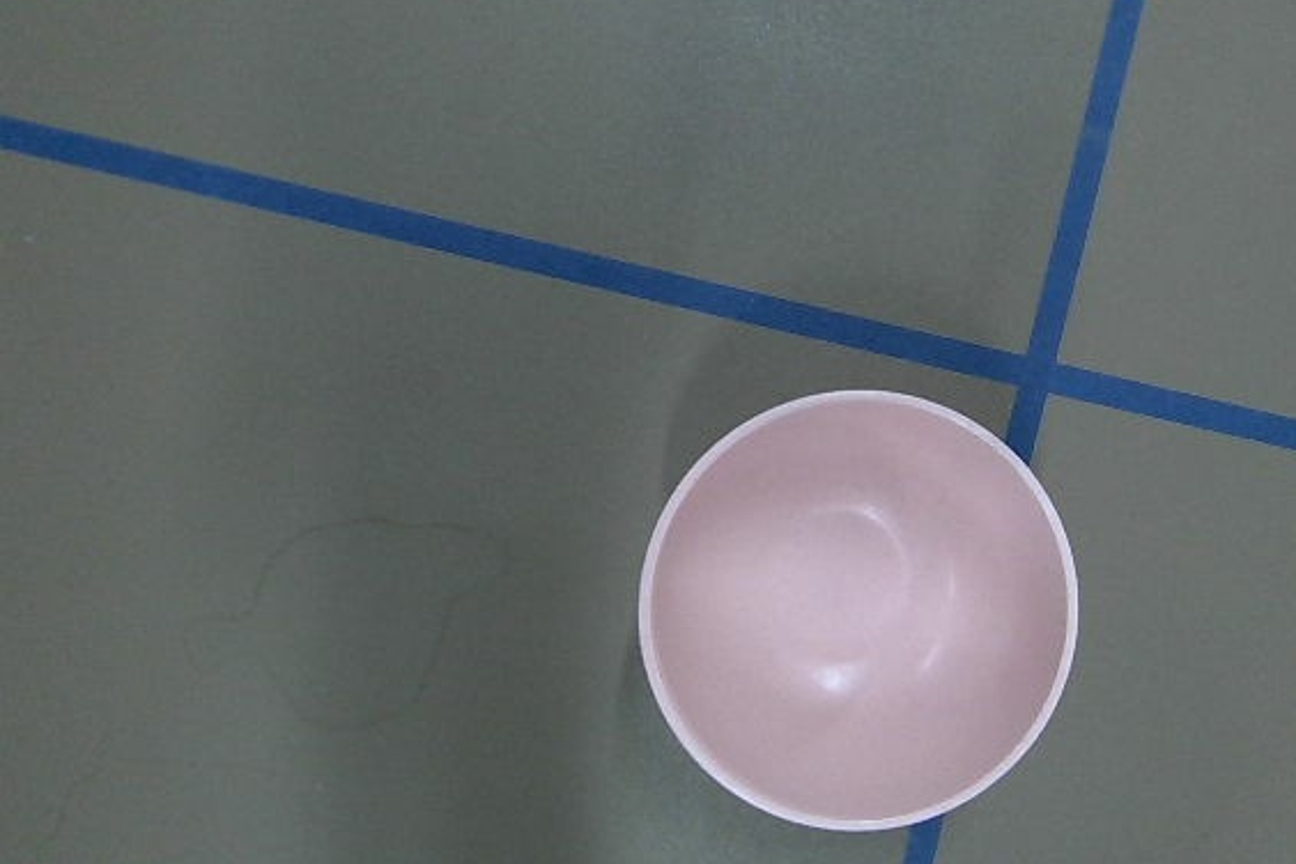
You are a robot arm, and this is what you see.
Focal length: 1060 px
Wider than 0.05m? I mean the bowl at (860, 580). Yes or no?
yes
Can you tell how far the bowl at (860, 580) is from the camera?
Depth: 0.348m.
